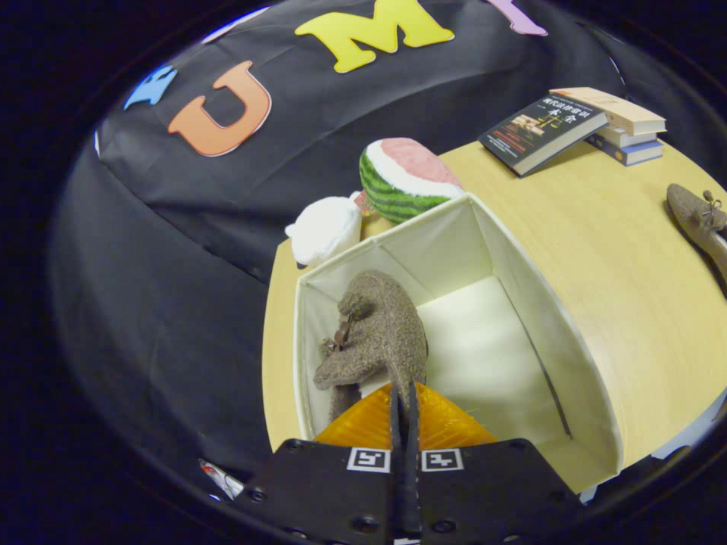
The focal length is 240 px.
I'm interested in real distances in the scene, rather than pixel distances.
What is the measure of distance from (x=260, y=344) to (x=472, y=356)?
842 millimetres

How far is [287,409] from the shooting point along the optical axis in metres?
0.378

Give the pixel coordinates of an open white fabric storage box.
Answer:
(528,303)

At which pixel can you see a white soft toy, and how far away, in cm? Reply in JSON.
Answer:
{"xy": [324, 227], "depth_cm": 43.3}

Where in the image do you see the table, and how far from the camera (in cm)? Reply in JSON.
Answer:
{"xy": [604, 250], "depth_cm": 20.0}

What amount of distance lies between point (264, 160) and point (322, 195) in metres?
0.235

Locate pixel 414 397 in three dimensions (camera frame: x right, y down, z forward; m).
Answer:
(0.023, 0.074, 0.109)

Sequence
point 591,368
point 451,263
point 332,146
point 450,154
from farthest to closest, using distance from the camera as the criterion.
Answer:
point 332,146
point 450,154
point 451,263
point 591,368

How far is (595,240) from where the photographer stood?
216 millimetres

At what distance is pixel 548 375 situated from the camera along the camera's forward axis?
17.4cm

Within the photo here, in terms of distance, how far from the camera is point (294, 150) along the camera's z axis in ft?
1.946

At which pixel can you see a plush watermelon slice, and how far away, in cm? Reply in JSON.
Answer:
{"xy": [407, 178], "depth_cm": 32.7}

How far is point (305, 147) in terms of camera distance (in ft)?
1.940

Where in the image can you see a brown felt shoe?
(377, 333)

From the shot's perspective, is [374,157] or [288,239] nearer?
[374,157]

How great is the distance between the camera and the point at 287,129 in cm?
53.9

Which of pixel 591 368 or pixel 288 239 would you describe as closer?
pixel 591 368

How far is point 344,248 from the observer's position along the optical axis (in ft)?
1.446

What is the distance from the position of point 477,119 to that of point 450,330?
668mm

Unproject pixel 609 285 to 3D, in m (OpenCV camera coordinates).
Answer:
(0.287, 0.017, 0.178)

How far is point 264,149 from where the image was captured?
57.6 centimetres

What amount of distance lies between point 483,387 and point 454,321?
0.342ft
